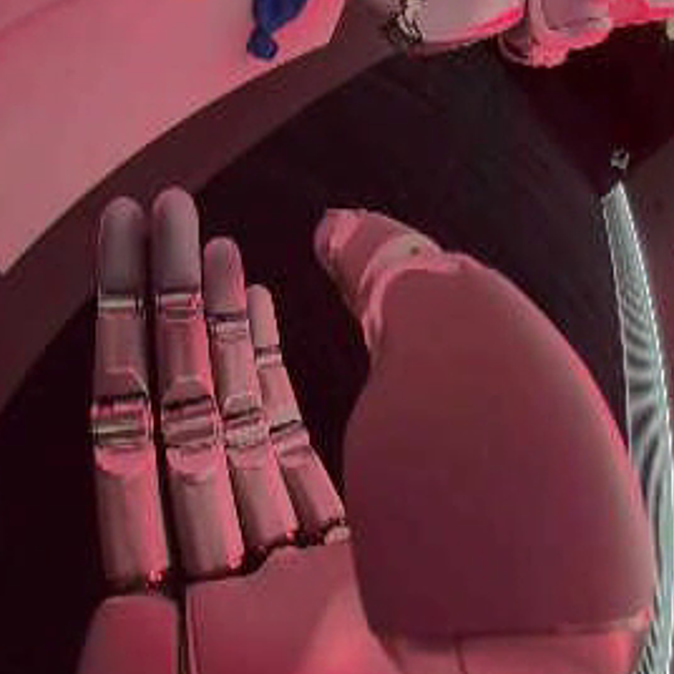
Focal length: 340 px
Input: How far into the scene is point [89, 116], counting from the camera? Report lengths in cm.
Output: 14.8 cm.
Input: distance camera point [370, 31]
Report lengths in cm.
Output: 45.4 cm.
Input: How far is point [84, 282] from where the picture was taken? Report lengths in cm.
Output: 24.3 cm.
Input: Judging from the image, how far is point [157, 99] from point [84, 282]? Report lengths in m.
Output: 0.140 m.
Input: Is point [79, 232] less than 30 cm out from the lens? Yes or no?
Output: Yes.
